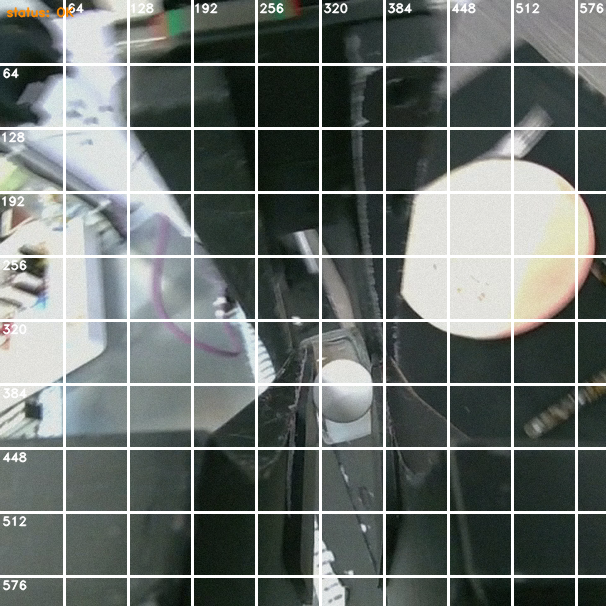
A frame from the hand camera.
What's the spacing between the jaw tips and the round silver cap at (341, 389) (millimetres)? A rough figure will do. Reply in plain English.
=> 28 millimeters from the fingertips.
